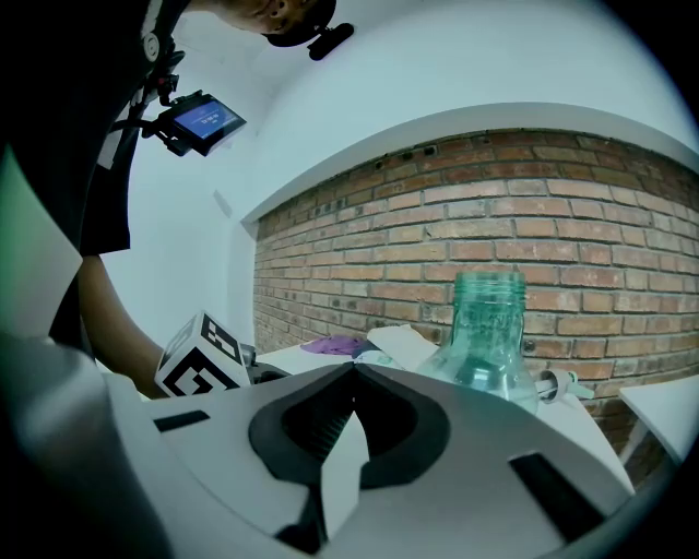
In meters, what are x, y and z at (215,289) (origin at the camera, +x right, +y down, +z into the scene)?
(-1.005, 0.059, 0.980)

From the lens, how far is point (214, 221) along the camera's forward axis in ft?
3.155

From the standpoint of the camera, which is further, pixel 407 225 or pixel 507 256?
pixel 407 225

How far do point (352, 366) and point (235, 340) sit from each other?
15.2 cm

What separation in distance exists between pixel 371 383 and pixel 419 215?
483 millimetres

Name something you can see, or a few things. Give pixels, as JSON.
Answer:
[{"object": "short black sleeve", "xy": [105, 185]}]

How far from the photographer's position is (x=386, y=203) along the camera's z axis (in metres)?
0.520

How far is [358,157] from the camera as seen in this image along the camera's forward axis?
0.494m

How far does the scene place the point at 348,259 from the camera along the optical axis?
0.599 m

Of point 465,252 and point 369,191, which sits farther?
point 369,191

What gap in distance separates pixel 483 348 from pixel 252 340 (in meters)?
1.398

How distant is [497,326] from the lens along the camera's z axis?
0.318 ft

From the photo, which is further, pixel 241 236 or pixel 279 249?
pixel 241 236

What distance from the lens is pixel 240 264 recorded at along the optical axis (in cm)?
106.5

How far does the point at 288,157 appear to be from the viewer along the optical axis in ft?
2.151

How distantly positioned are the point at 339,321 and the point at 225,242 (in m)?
1.074

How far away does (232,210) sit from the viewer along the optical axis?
1007mm

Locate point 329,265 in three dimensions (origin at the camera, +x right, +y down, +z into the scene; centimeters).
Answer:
(-10.4, -6.4, 65.8)
